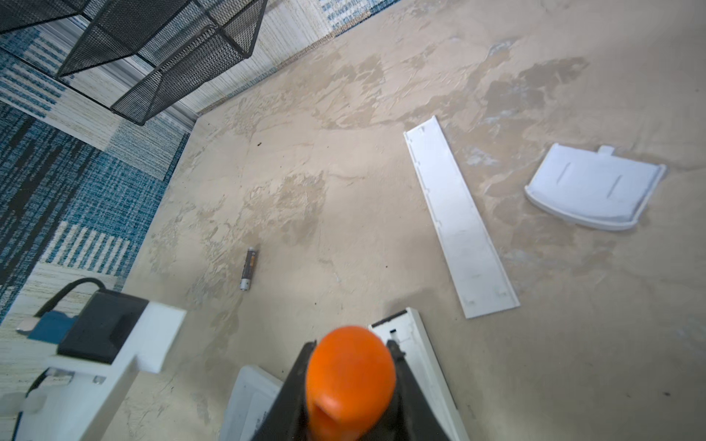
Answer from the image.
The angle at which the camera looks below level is 51°.
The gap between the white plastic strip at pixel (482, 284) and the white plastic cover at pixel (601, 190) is 0.028 m.
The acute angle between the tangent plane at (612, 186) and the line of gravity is 86°.
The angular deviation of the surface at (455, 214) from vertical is 89°.
